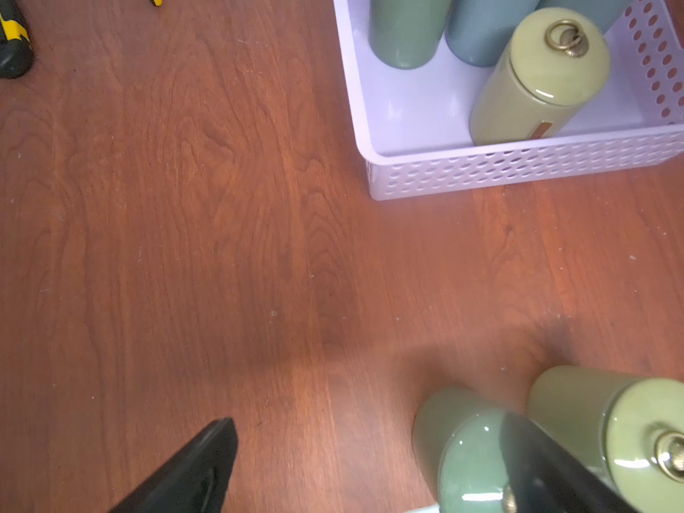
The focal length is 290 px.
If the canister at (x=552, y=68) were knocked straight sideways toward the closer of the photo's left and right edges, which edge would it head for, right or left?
right
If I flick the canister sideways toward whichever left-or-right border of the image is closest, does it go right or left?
right
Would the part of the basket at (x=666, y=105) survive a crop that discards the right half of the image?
no
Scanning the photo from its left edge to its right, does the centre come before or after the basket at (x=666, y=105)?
before
